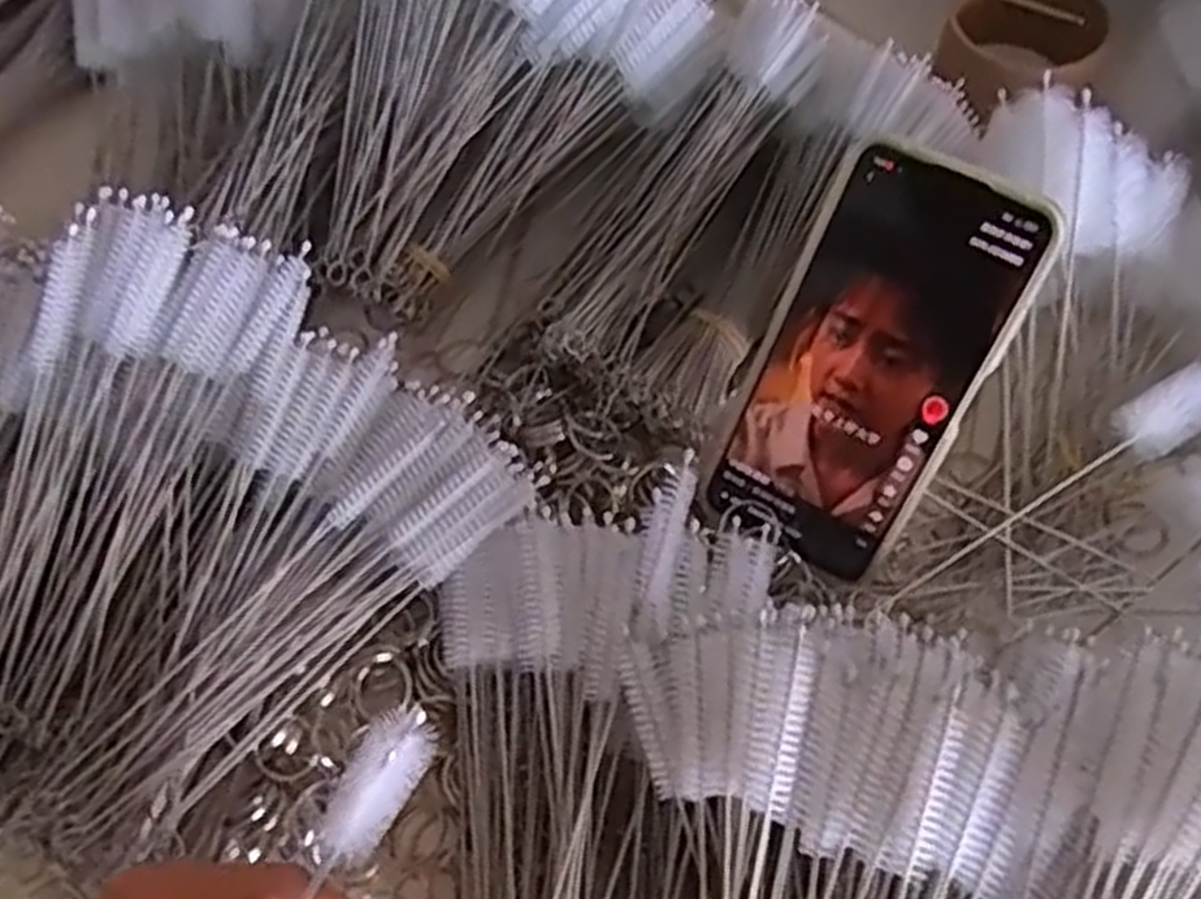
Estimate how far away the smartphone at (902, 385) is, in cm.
39.0
